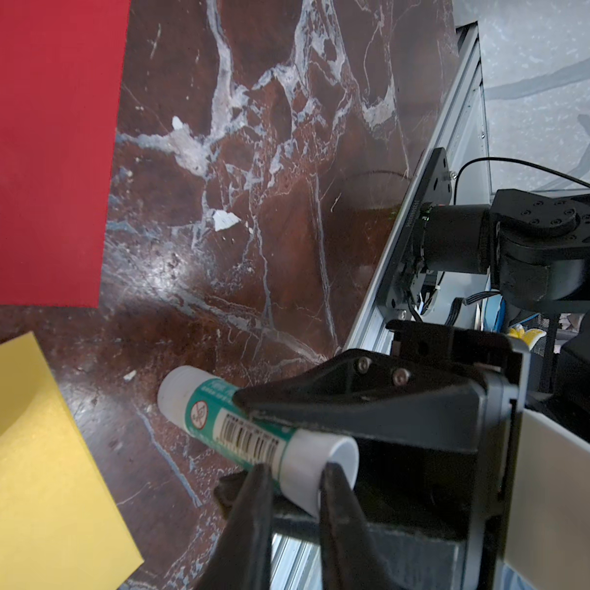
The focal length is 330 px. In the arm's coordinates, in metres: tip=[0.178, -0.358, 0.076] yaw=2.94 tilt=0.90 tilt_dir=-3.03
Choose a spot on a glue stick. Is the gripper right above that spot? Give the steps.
Glue stick: pixel (200, 412)
Spot straight below the gripper: (221, 432)
Gap right in the picture ≈ 0.002 m
Gap up in the picture ≈ 0.000 m
Picture right, in the arm's axes = (cos(yaw), sin(yaw)) = (cos(2.94), sin(2.94)) = (-0.980, 0.200)
Picture up, in the arm's axes = (-sin(yaw), cos(yaw)) = (-0.200, -0.980)
Move = gap right · picture right + gap up · picture up = 0.002 · (-0.980, 0.200) + 0.000 · (-0.200, -0.980) = (-0.002, 0.000) m
New position = tip + move = (0.178, -0.358) + (-0.002, 0.000) = (0.176, -0.358) m
Distance to move = √((-0.002)² + 0.000²) = 0.002 m
Lined up (within 0.02 m)? 0.002 < 0.02, so yes
